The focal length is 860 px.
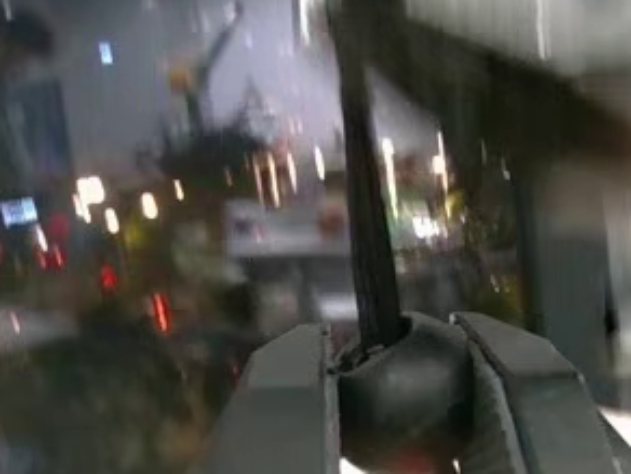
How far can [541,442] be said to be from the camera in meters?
0.071

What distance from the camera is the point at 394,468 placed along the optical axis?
3.54 inches

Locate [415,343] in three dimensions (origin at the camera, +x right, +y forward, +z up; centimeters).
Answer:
(1.1, 9.1, -1.1)

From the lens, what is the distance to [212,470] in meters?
0.069

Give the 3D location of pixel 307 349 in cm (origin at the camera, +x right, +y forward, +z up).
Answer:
(-0.1, 9.2, -1.2)

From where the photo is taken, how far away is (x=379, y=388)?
87 millimetres

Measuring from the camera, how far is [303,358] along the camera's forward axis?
0.293 feet

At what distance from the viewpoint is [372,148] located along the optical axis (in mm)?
90

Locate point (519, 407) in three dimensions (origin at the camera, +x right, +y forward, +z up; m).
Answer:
(0.018, 0.076, -0.015)

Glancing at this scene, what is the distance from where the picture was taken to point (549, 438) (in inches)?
2.82

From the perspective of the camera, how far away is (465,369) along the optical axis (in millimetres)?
89

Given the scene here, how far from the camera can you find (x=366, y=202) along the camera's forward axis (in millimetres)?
91
